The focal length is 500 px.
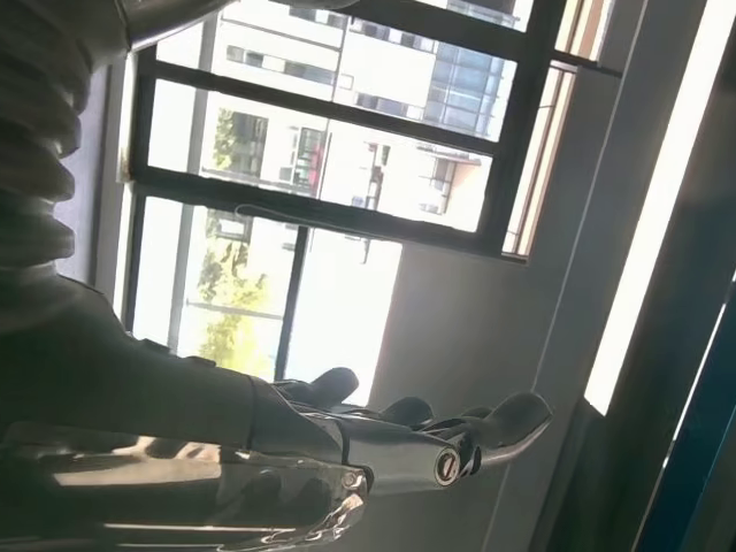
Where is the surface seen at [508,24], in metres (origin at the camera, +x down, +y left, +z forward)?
(-1.295, -0.729, 2.498)

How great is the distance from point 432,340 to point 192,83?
1.89 m

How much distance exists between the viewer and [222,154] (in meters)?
2.78

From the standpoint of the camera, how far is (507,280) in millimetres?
2726

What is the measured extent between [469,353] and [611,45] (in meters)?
1.81

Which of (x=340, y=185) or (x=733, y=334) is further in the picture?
(x=340, y=185)

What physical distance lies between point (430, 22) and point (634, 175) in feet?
4.29

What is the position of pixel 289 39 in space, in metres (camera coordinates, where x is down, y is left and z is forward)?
(-1.229, 0.402, 2.628)

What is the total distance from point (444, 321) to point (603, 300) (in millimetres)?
873

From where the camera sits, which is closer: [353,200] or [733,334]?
[733,334]

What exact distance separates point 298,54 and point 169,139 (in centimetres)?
83.7

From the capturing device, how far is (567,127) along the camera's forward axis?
254.7cm

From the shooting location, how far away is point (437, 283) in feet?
9.09

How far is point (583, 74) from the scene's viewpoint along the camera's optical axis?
249.3cm

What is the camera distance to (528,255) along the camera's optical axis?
268.9cm

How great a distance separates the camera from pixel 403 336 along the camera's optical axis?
2849 millimetres

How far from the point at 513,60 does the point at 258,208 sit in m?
1.56

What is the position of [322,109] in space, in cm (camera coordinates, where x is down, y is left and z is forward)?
(-88.2, 23.3, 267.2)

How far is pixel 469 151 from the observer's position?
2.64 m

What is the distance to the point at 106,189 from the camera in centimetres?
247.3

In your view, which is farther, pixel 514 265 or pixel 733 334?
pixel 514 265
